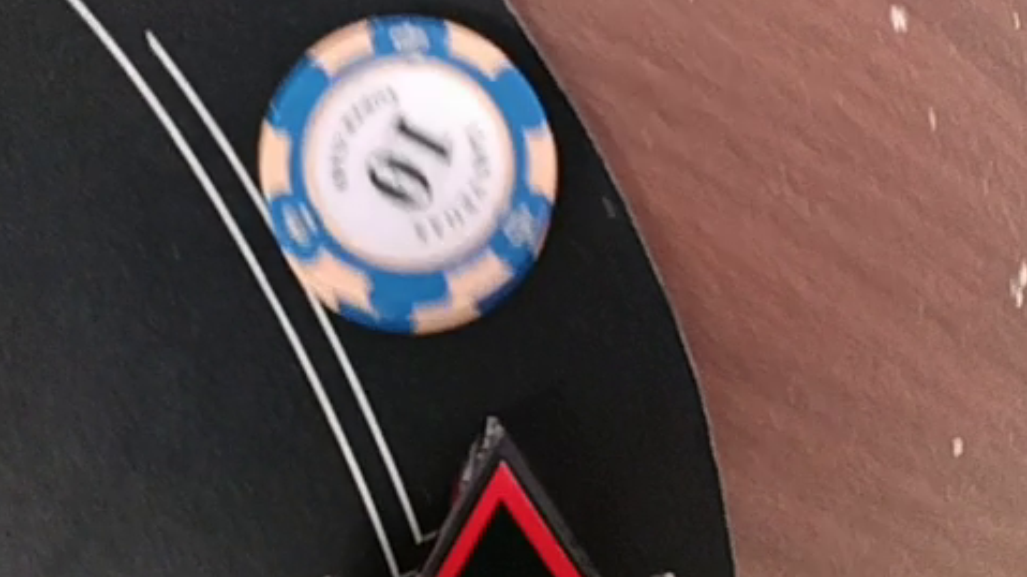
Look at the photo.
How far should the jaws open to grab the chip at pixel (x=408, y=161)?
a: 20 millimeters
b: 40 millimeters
b
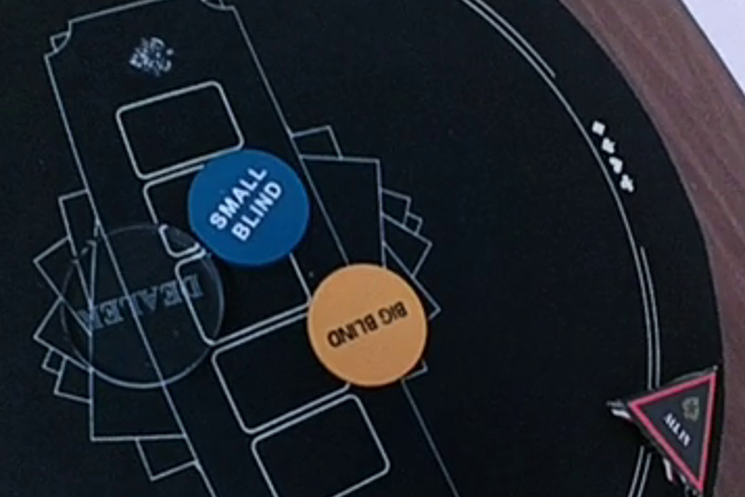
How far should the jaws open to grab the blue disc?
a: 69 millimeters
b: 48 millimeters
b
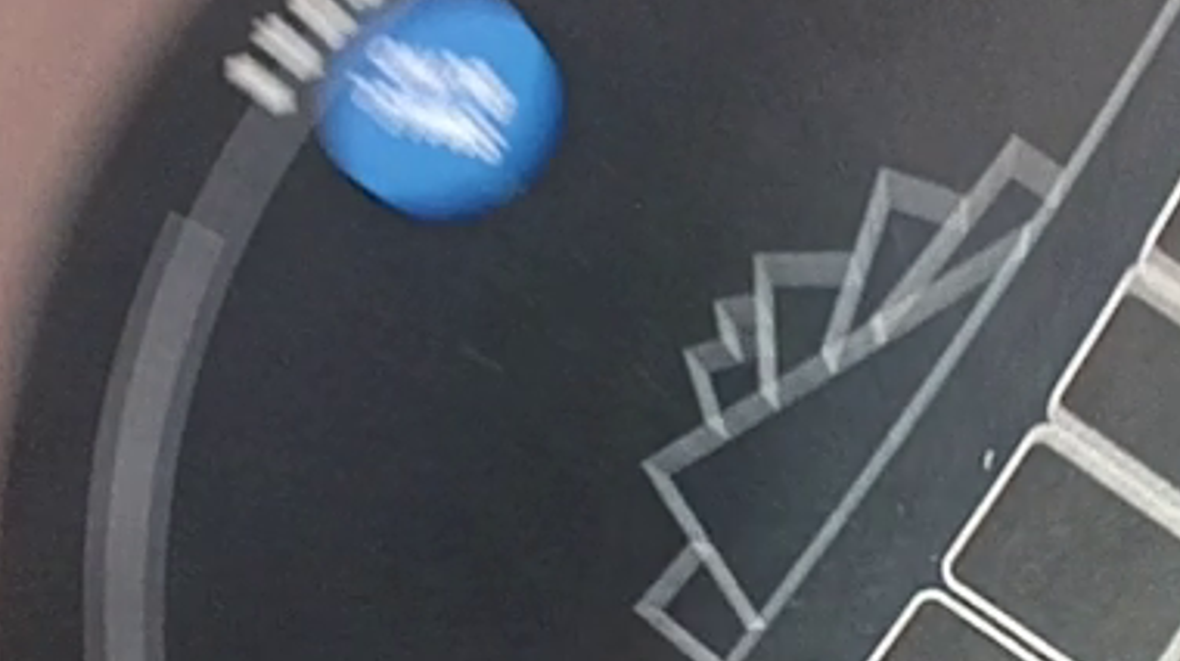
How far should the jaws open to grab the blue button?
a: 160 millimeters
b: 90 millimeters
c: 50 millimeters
c
